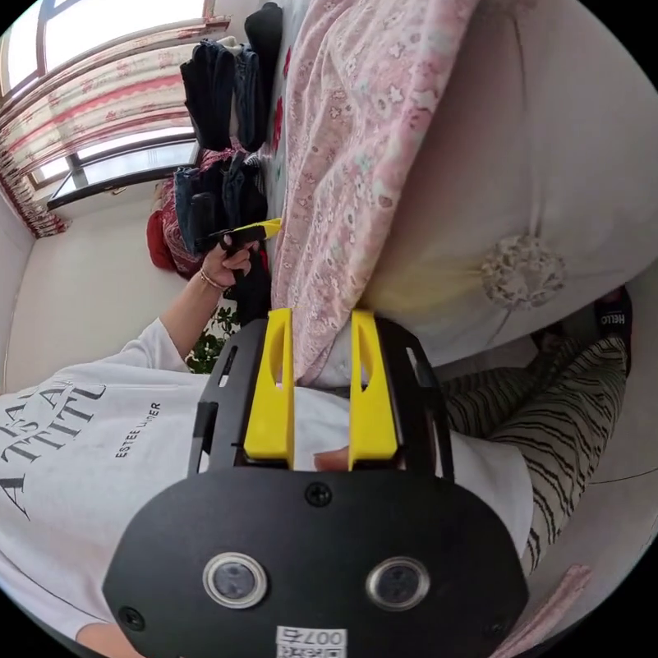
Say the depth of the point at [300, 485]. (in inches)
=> The depth of the point at [300, 485] is 1.9 inches.
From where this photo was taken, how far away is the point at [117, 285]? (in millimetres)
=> The camera sees the point at [117, 285] at a depth of 1309 millimetres.
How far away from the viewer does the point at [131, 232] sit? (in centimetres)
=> The point at [131, 232] has a depth from the camera of 144.6 centimetres.
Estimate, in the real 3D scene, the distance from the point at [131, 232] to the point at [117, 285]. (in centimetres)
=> Between the point at [131, 232] and the point at [117, 285], the distance is 54.4 centimetres.
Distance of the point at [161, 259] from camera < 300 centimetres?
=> Yes.
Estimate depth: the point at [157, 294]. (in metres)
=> The depth of the point at [157, 294] is 1.436 metres.
